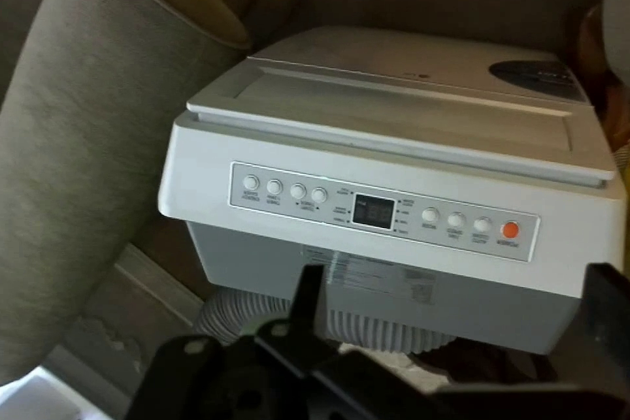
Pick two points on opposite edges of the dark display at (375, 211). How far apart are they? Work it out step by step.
Real size ≈ 3.9 cm
Edges: (354, 207), (392, 215)
Size in the image = √((392 − 354)² + (215 − 207)²) = 39 px
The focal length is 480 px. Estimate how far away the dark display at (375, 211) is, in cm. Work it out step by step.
Depth = focal length × real size ÷ size in the image = 480 × 3.9 ÷ 39 = 48.0 cm
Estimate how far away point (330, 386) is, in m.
0.089
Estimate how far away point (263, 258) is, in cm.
56.2
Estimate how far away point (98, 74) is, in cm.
60.9
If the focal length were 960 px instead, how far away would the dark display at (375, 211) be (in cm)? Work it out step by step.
Depth = focal length × real size ÷ size in the image = 960 × 3.9 ÷ 39 = 96.0 cm
